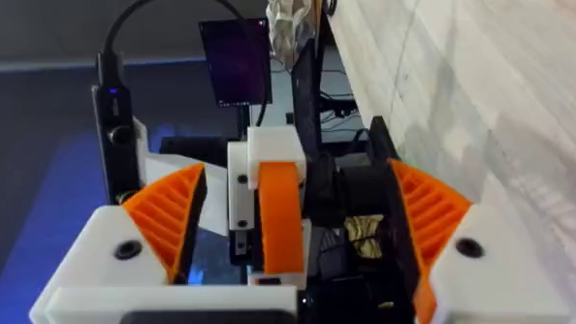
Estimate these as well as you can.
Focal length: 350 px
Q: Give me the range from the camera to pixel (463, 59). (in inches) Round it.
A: Approximately 11 in.
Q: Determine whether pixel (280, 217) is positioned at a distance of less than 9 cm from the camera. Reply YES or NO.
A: NO.
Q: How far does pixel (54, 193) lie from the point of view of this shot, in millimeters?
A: Approximately 2504 mm.
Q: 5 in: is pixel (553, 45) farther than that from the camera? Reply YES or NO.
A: YES.
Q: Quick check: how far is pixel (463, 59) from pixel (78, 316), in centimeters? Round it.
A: Approximately 30 cm.
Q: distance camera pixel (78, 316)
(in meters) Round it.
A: Approximately 0.12 m.
